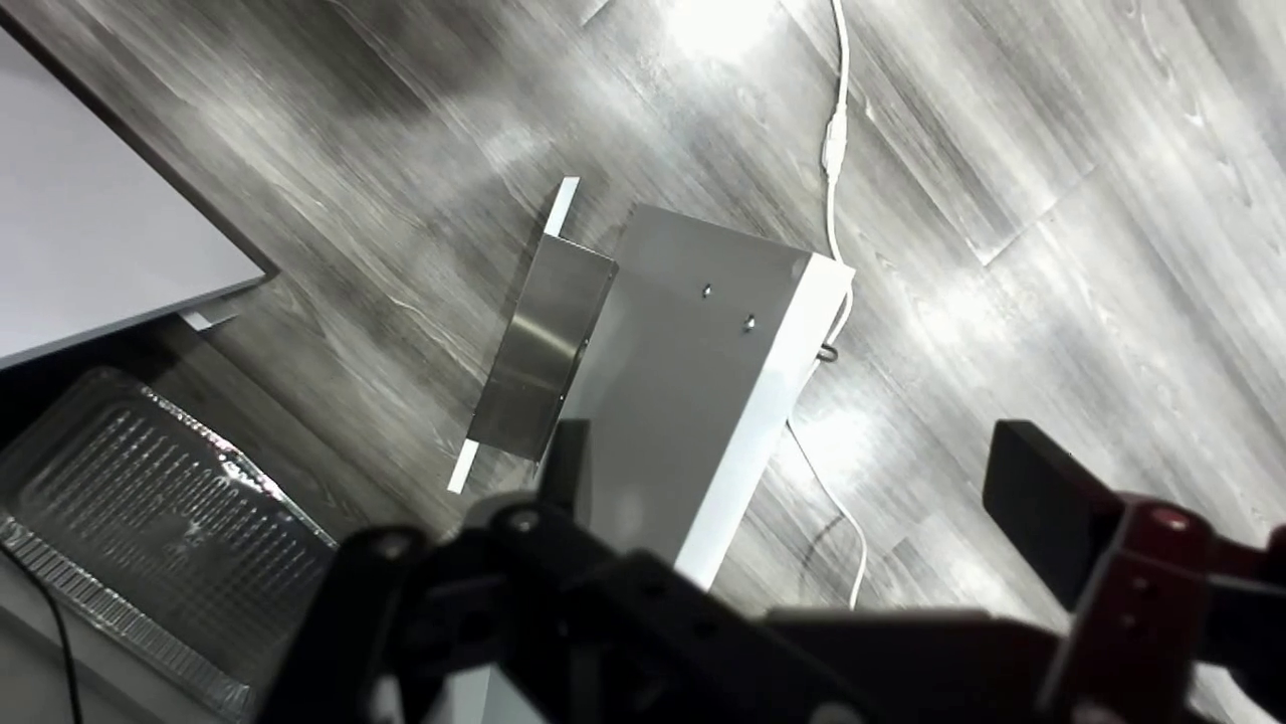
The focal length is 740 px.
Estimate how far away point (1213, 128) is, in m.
1.13
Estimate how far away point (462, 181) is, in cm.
102.3
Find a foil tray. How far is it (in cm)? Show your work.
Pixel: (163, 536)
Edge pixels: (96, 625), (227, 443)
Span in pixels = √((227 − 96)² + (625 − 443)²) = 224 px
Actual span ≈ 33.5 cm
Distance = focal length × actual span ÷ span in pixels = 740 × 33.5 ÷ 224 = 110.7 cm
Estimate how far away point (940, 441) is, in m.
1.21
